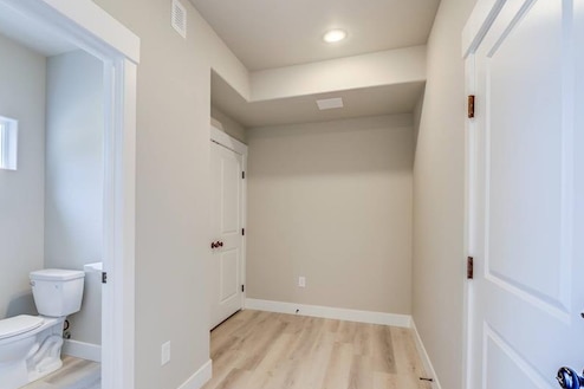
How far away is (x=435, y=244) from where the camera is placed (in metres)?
2.14

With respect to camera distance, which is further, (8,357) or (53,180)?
(53,180)

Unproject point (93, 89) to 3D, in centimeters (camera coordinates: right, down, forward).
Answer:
(-169, -88, 249)

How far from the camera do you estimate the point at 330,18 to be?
2.24m

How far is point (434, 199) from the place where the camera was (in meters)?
2.21

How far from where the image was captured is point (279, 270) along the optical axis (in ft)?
12.2

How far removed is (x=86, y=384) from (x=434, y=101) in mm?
3146

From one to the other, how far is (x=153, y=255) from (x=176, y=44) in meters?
1.28

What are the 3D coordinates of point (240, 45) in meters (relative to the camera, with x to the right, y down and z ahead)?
(-0.44, -1.20, 2.54)

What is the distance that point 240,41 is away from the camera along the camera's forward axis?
8.15 feet

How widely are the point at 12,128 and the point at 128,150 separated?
71.2 inches

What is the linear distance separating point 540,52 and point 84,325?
3179 millimetres

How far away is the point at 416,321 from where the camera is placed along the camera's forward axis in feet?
9.61

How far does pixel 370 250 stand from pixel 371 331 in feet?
2.83

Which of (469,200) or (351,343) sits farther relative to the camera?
(351,343)

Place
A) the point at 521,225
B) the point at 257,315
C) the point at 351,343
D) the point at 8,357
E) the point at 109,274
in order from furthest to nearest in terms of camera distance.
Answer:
the point at 257,315 → the point at 351,343 → the point at 8,357 → the point at 109,274 → the point at 521,225

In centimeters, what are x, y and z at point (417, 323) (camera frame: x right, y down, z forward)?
(114, 120, 285)

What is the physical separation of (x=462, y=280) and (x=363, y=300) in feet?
6.94

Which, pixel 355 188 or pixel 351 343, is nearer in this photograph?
pixel 351 343

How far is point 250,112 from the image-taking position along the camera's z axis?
3.32 m

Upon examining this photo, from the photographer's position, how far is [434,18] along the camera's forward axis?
2.29 metres

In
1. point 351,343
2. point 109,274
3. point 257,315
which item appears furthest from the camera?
point 257,315

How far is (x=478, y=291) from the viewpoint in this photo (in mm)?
1348
